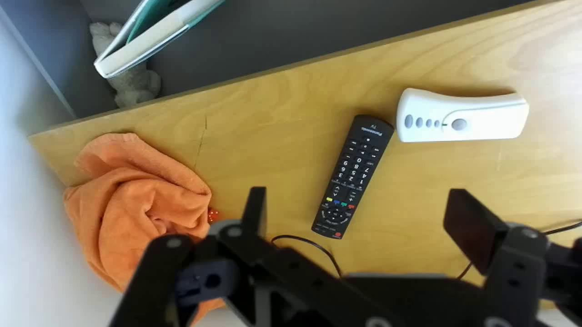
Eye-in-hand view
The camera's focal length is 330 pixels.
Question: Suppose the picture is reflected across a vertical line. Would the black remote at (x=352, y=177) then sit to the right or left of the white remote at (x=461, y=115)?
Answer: Right.

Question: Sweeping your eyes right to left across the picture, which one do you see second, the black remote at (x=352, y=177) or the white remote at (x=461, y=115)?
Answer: The black remote.

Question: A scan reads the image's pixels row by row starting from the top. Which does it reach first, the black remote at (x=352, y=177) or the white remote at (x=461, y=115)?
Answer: The white remote.

